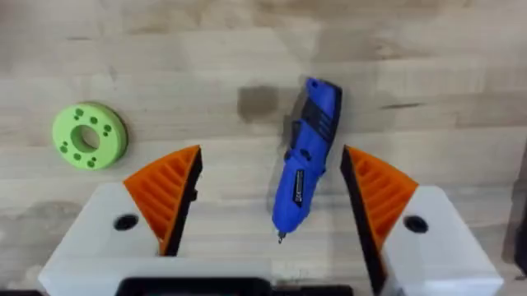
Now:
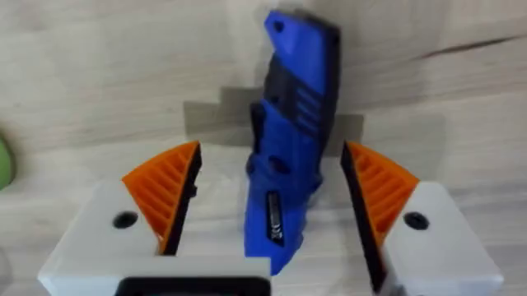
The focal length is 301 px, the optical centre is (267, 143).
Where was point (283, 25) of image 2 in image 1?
[317, 84]
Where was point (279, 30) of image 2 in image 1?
[314, 86]
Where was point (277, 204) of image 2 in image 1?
[302, 178]
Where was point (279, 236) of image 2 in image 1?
[300, 200]
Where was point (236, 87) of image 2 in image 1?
[283, 113]
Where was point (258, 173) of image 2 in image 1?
[292, 159]
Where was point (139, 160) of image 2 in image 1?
[214, 152]
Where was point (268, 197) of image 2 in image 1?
[296, 173]
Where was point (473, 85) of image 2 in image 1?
[406, 125]
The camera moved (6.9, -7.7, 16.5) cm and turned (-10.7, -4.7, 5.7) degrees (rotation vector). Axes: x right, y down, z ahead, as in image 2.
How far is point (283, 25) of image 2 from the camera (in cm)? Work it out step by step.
In image 1: (317, 84)
Lens distortion: small
With the camera's turn undone = (317, 84) rotated by (10.7, 4.7, -5.7) degrees = (337, 15)
Parallax in x = 337 − 283 = 54 px
Pixels from centre = 337 − 267 = 70 px
Depth = (focal length × move right − pixels from centre × move ahead) ÷ parallax = (301 × 6.9 − 70 × 16.5) ÷ 54 = (2076.9 − 1155) ÷ 54 = 921.9 ÷ 54 = 17.1 cm
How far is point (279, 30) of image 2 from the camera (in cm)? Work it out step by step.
In image 1: (314, 86)
Lens distortion: small
With the camera's turn undone = (314, 86) rotated by (10.7, 4.7, -5.7) degrees = (334, 17)
Parallax in x = 334 − 279 = 55 px
Pixels from centre = 334 − 267 = 67 px
Depth = (focal length × move right − pixels from centre × move ahead) ÷ parallax = (301 × 6.9 − 67 × 16.5) ÷ 55 = (2076.9 − 1105.5) ÷ 55 = 971.4 ÷ 55 = 17.7 cm
